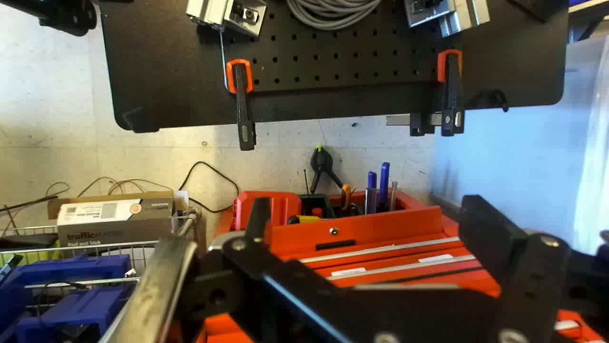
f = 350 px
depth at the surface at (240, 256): 10.9 cm
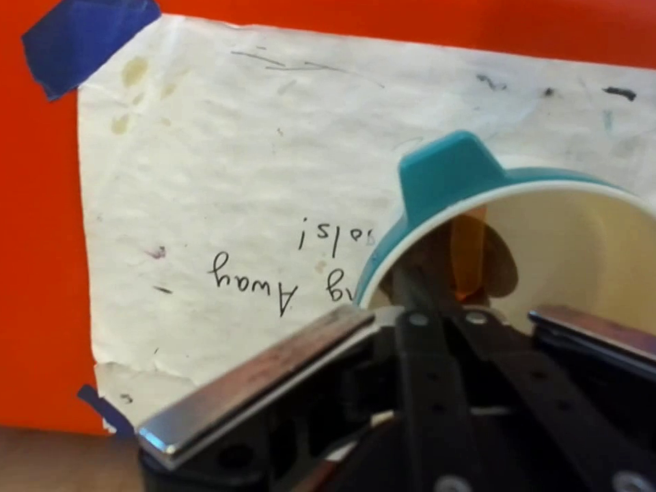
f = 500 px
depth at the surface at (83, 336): 25.9 cm
